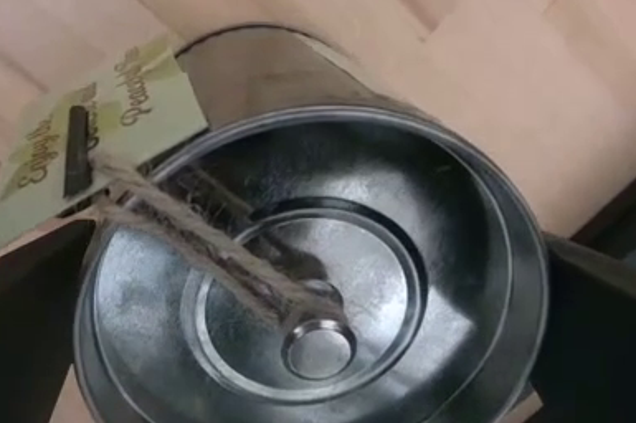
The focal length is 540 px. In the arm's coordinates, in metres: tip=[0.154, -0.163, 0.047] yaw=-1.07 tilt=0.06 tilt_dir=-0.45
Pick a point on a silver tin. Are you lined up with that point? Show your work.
Silver tin: pixel (313, 245)
Spot straight below the gripper: (295, 240)
Error right in the picture ≈ 0.000 m
Error up in the picture ≈ 0.010 m
Picture right, in the arm's axes = (cos(yaw), sin(yaw)) = (cos(-1.07), sin(-1.07)) = (0.480, -0.877)
Picture up, in the arm's axes = (-sin(yaw), cos(yaw)) = (0.877, 0.480)
Move = error right × picture right + error up × picture up = 0.000 × (0.480, -0.877) + 0.010 × (0.877, 0.480) = (0.009, 0.005) m
New position = tip + move = (0.154, -0.163) + (0.009, 0.005) = (0.163, -0.158) m
Length of the move = √(0.009² + 0.005²) = 0.010 m
Lined up (within 0.02 m)? 0.010 < 0.02, so yes
